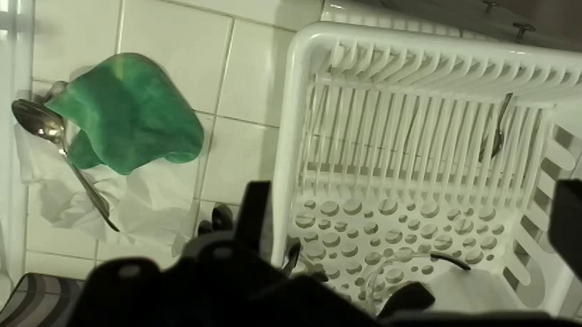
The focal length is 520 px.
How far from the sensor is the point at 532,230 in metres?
0.625

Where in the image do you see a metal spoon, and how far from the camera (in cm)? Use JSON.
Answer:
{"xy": [41, 121], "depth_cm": 56.5}

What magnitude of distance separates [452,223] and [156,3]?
1.423 feet

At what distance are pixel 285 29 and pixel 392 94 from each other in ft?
0.460

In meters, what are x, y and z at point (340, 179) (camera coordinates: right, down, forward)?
(0.059, 0.019, 0.615)

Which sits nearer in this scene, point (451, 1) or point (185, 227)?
point (185, 227)

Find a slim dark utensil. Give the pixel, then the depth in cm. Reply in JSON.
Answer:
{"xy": [496, 144], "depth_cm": 59.9}

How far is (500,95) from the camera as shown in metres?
0.561

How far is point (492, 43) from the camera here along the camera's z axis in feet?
1.480

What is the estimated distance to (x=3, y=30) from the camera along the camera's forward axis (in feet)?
1.771

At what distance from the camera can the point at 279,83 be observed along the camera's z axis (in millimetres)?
575

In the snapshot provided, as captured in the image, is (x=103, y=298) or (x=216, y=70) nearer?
(x=103, y=298)

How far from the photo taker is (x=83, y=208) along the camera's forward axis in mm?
622

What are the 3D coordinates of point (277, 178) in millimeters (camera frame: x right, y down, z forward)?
(-13, 14, 501)

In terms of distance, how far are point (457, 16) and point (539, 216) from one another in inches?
10.45

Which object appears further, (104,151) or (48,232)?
(48,232)

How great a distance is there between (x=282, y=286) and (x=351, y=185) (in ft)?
1.732

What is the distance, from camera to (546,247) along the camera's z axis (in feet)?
1.953

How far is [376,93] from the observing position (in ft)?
1.894
